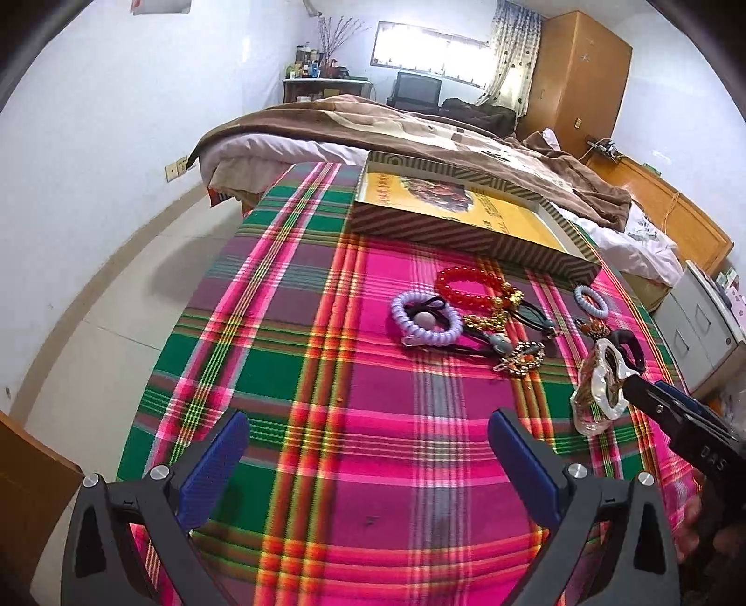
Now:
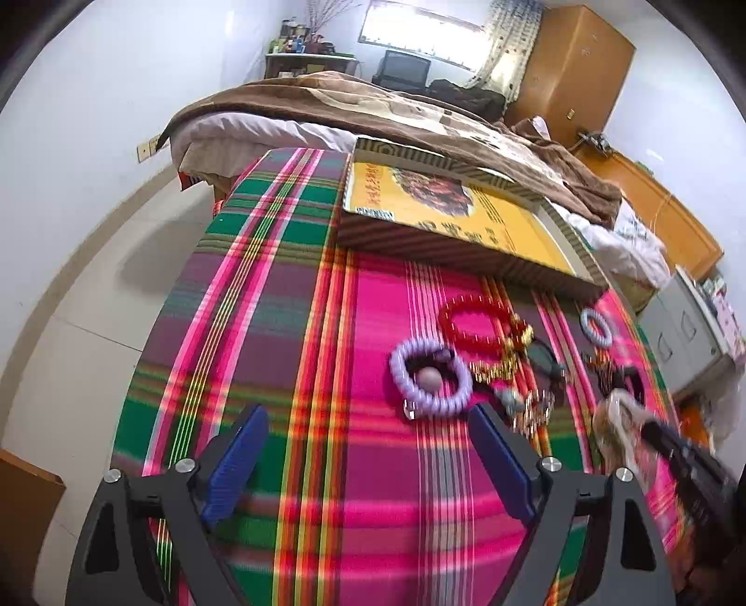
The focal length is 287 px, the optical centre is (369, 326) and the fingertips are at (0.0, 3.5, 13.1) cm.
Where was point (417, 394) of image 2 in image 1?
[412, 326]
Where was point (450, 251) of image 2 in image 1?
[448, 233]
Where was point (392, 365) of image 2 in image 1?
[393, 306]
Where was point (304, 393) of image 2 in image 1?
[321, 327]
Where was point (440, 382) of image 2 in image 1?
[434, 322]
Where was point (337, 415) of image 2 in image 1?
[347, 342]
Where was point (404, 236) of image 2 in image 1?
[408, 221]
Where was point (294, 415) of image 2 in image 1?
[311, 343]
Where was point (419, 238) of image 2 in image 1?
[421, 222]
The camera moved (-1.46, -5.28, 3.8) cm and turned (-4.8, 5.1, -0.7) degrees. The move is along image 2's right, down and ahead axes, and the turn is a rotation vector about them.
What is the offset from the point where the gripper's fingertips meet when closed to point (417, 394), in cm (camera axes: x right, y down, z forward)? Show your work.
In image 1: (412, 326)
Lens distortion: small
Corrected for the turn = (412, 326) rotated by (4.8, -5.1, 0.7) degrees = (386, 302)
Parallax in y = 302 − 394 = -92 px
Pixels from centre = 302 − 326 = -24 px
Depth = (focal length × move down − pixels from centre × move ahead) / parallax = (287 × (-5.28) − (-24) × 3.8) / (-92) = (-1515.36 − (-91.2)) / (-92) = -1424.16 / (-92) = 15.5 cm
Right of the camera ≈ 2.7 cm
Down from the camera ≈ 3.8 cm
Offset = (right, down, depth) − fingertips = (2.7, 3.8, 15.5) − (0.0, 3.5, 13.1) = (2.7, 0.3, 2.4) cm
If I closed now, would that point be between the fingertips? no
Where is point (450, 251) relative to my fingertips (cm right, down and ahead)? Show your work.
In image 1: (448, 233)
Lens distortion: too large to triangulate
Estimated depth ≈ 23.4 cm
Right of the camera ≈ 6.9 cm
Down from the camera ≈ -6.4 cm
Offset = (right, down, depth) − fingertips = (6.9, -6.4, 23.4) − (0.0, 3.5, 13.1) = (6.9, -9.9, 10.3) cm
If I closed now, would that point be between the fingertips? no
